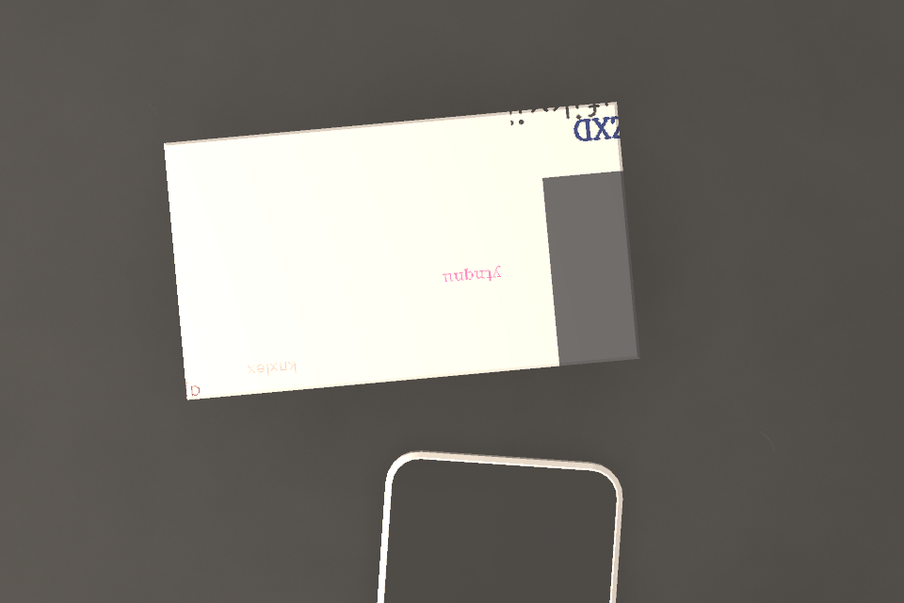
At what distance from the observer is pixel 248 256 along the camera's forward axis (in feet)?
1.461

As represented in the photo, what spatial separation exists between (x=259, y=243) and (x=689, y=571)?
17.7 cm

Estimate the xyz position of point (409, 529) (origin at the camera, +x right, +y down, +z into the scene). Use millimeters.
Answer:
(-13, 69, 516)

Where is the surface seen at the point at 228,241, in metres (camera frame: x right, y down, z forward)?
(-0.059, -0.016, 0.445)

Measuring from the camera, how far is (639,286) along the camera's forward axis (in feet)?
1.720

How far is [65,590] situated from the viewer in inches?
20.63

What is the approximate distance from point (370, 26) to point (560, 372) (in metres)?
0.122

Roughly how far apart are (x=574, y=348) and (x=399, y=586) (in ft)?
0.372

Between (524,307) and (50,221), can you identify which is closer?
(524,307)

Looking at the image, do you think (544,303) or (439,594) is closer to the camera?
(544,303)

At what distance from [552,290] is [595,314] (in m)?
0.013

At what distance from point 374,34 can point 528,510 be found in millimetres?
154

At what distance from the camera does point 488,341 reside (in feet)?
1.461

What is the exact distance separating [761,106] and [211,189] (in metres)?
0.180

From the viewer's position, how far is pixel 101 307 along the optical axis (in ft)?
1.720

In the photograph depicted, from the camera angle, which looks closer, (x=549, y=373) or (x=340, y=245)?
(x=340, y=245)

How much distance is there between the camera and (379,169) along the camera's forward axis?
1.461 ft

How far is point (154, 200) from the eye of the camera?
0.524 meters

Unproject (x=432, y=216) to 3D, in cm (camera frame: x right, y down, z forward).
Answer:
(-0.5, -2.2, 44.5)

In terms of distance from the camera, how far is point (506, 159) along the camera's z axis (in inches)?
17.53

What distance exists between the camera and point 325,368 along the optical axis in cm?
44.5
